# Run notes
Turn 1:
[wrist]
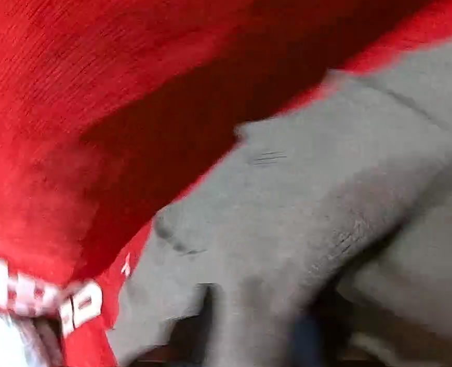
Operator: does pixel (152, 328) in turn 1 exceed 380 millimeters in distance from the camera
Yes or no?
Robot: No
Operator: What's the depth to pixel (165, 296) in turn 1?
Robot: 264 millimeters
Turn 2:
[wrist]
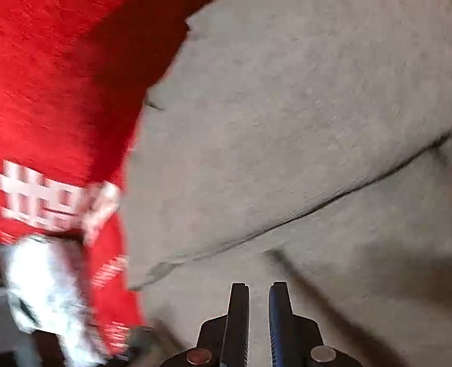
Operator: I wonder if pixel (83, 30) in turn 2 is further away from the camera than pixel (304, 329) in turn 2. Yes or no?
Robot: Yes
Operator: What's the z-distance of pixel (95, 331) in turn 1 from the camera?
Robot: 495 millimeters
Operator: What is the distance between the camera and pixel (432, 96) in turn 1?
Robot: 111 millimeters
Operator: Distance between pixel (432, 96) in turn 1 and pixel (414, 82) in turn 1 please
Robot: 11 millimeters
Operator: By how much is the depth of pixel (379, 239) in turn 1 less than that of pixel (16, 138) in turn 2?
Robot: 300 millimeters
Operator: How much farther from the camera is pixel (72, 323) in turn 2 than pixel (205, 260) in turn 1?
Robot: 554 millimeters
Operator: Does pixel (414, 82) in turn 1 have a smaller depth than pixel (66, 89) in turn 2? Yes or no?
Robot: Yes
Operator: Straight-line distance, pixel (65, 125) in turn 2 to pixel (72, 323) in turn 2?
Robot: 643 millimeters
